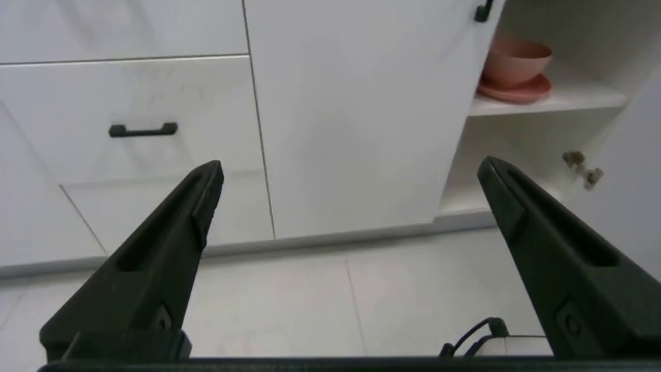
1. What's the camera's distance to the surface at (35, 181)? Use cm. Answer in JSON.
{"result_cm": 59.8}
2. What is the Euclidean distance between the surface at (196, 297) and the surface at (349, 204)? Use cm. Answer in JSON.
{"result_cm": 40.9}
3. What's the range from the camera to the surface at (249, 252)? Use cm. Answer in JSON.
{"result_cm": 85.7}
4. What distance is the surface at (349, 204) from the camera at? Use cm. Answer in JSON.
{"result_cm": 73.6}
